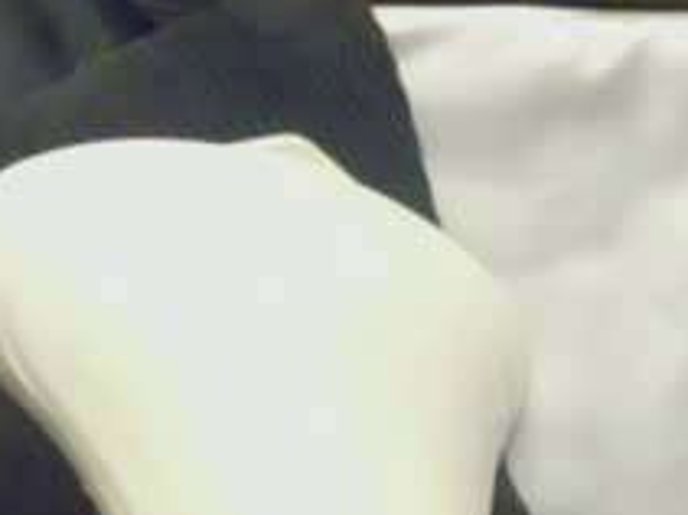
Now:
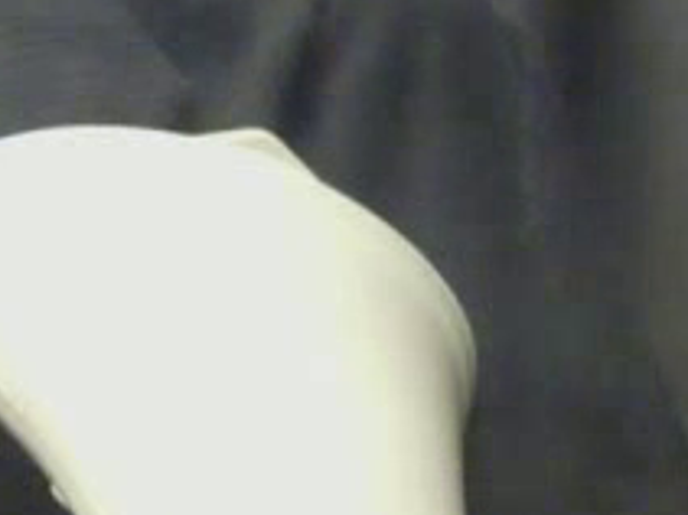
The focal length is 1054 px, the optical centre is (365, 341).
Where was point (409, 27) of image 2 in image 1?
out of view
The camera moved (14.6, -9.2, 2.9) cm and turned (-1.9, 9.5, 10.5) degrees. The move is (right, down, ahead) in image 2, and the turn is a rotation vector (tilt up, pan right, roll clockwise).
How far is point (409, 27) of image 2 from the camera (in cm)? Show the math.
Match in image 1: out of view, so can't triangulate
Estimated depth ≈ 24.2 cm
